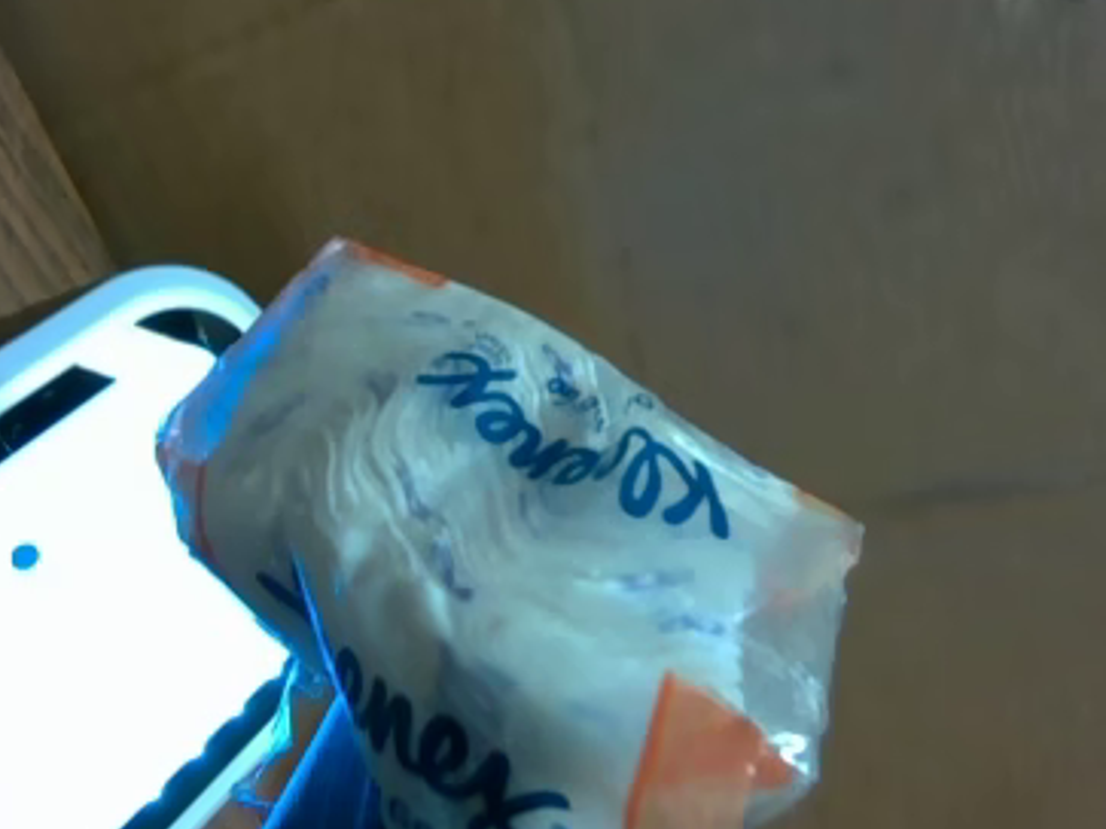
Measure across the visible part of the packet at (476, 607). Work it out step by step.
Real size ~ 5.7 cm
Edge pixels: (175, 414), (785, 806)
Size in pixels = sqrt((785 - 175)**2 + (806 - 414)**2) = 725 px
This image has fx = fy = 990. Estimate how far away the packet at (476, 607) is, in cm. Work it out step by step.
Depth = focal length * real size / size in pixels = 990 * 5.7 / 725 = 7.8 cm
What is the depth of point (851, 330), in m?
0.204
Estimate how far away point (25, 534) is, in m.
0.147
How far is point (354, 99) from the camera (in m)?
0.225
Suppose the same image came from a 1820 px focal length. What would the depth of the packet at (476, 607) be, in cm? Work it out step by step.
Depth = focal length * real size / size in pixels = 1820 * 5.7 / 725 = 14.3 cm
